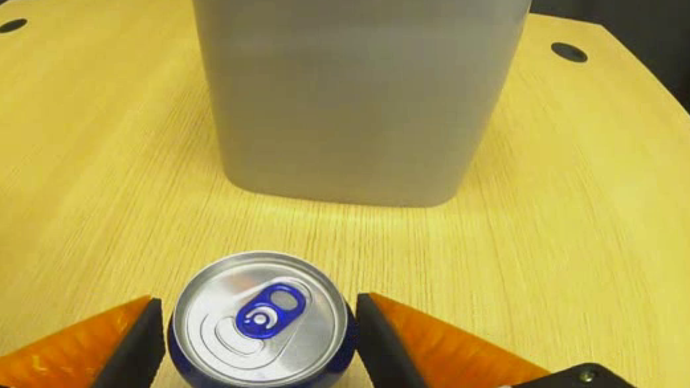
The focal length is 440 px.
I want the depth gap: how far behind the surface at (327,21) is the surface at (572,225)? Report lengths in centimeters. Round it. Approx. 11 cm
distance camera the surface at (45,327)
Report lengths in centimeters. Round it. Approx. 20 cm
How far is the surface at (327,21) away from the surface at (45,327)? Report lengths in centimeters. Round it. Approx. 26 cm
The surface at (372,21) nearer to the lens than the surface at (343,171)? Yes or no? Yes
